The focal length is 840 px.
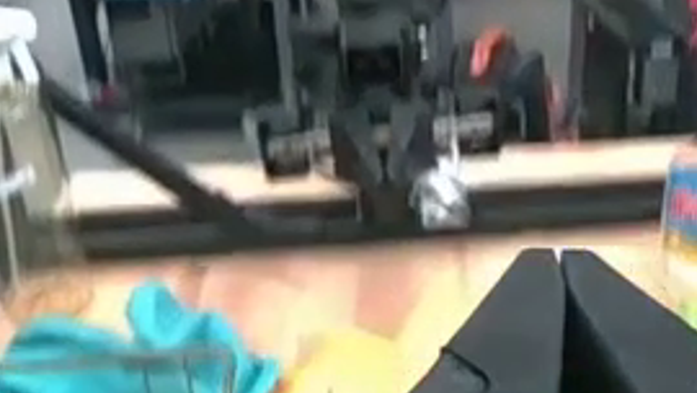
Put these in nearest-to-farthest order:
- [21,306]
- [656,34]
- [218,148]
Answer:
[21,306]
[656,34]
[218,148]

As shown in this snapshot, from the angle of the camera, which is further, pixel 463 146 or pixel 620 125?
pixel 620 125

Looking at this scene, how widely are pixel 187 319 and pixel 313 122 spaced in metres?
0.185

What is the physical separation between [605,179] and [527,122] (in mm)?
1040

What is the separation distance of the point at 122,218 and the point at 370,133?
371 millimetres

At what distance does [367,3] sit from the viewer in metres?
0.634

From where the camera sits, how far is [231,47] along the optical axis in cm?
310.1

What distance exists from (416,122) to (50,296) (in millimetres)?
381

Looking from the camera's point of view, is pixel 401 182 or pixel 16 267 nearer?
pixel 401 182

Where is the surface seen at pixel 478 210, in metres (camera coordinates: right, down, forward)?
(0.135, 0.014, 0.854)

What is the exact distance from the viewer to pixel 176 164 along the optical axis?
2.708 feet

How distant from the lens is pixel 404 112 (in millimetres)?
615

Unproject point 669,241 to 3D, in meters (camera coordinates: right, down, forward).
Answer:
(0.294, 0.042, 0.737)

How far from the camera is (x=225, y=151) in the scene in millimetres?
2771

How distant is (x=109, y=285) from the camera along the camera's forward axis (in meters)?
0.821

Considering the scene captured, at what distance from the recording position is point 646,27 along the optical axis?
7.603 feet

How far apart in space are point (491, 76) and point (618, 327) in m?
1.832

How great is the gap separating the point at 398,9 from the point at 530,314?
563 mm

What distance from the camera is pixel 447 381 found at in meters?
0.070

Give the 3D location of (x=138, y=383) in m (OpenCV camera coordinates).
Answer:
(-0.151, 0.136, 0.658)

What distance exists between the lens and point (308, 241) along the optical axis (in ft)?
2.774

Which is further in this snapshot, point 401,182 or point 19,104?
point 19,104

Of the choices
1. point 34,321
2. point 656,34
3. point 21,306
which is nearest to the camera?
point 34,321
